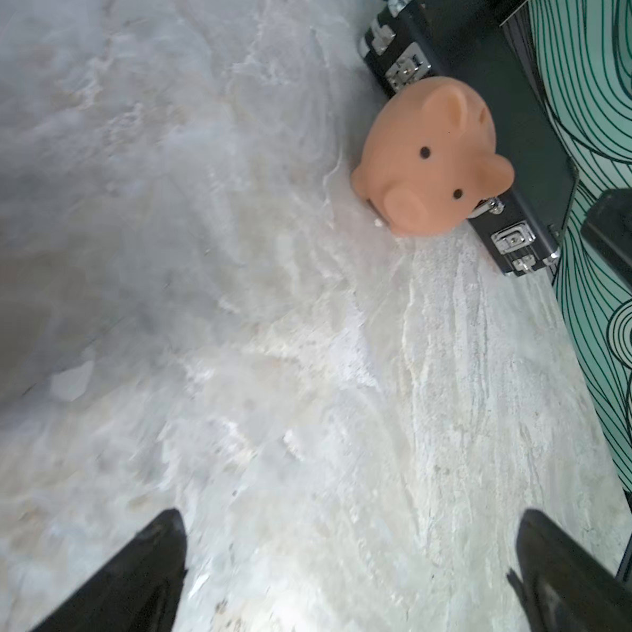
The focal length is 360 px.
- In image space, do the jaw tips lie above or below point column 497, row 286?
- The jaw tips appear below point column 497, row 286 in the photo.
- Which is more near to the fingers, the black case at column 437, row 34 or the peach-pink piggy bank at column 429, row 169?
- The peach-pink piggy bank is nearest.
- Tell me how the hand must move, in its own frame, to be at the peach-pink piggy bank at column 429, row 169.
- Move the gripper 5.7 cm to the right, 6.2 cm up and 21.0 cm forward.
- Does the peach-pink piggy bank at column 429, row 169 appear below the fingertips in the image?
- No.
